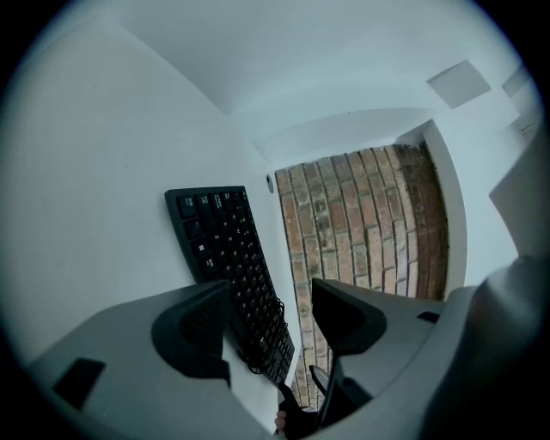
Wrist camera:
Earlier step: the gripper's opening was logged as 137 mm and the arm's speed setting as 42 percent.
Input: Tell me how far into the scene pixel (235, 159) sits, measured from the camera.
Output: The z-distance from the camera to pixel (235, 159) is 287 mm.
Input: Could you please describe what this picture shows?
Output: A wide-angle view past a gripper's two fingers shows a black keyboard on a white surface, next to an area of brickwork with a white surround.
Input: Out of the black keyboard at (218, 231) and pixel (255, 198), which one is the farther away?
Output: Depth comparison of the black keyboard at (218, 231) and pixel (255, 198): the farther is pixel (255, 198).
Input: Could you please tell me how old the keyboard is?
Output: I'm afraid the photo can't show how old the keyboard is.
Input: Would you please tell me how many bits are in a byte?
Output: Eight bits.
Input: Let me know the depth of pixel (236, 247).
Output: Measured from the camera, pixel (236, 247) is 188 mm away.
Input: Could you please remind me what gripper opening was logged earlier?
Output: The gripper opening was logged as 137 mm.
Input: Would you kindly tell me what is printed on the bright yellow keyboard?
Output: The keyboard is actually black rather than yellow, and its small markings are too hard to read clearly.
